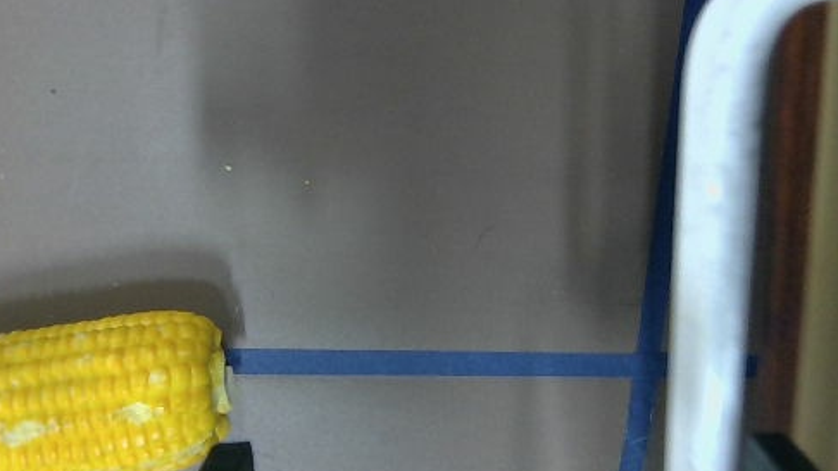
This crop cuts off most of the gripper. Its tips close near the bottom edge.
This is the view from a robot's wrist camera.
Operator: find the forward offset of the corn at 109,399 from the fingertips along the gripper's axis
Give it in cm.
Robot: 7.0 cm.
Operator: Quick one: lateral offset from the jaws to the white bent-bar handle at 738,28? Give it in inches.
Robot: My estimate is 1.4 in to the right.
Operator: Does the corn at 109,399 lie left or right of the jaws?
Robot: Left for the corn at 109,399.
